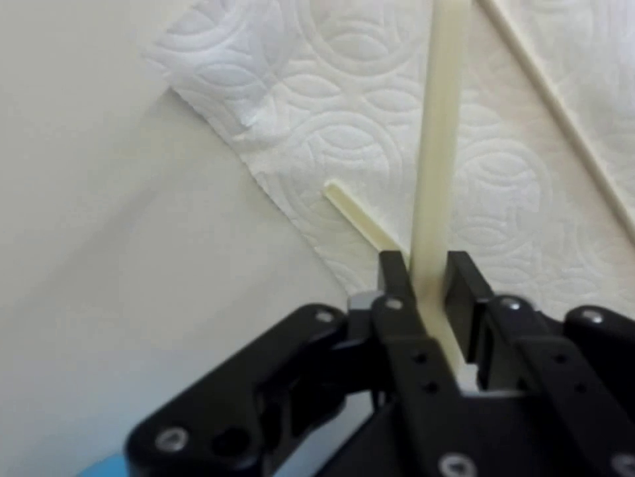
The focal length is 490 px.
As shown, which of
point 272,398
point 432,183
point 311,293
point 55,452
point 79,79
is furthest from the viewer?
point 55,452

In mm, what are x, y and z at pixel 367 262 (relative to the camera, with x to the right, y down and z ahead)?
(25, 12, 246)

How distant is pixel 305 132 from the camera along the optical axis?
0.22 m

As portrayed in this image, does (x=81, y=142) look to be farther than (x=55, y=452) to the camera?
No

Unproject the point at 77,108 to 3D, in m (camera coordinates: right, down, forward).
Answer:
(-0.107, -0.058, 0.222)

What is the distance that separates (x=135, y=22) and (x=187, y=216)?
0.287 ft

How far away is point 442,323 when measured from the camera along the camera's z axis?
168 millimetres

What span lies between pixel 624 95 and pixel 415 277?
0.13 metres

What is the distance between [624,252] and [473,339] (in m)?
0.15

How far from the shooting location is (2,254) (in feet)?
0.82

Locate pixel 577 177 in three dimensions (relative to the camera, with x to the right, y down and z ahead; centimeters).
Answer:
(12.2, -2.8, 22.5)

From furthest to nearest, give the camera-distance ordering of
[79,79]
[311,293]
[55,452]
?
1. [55,452]
2. [311,293]
3. [79,79]

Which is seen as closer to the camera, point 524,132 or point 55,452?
point 524,132

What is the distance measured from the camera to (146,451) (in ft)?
0.26

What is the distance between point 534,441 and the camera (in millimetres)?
83

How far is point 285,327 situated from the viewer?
115 millimetres

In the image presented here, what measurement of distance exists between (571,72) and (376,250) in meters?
0.12

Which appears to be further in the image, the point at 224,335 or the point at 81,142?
the point at 224,335

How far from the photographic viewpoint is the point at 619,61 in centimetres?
20.4

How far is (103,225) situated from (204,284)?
0.186ft

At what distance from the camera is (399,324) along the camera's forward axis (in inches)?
4.58

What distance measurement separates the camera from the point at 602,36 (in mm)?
200

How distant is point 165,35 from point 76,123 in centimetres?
6.0
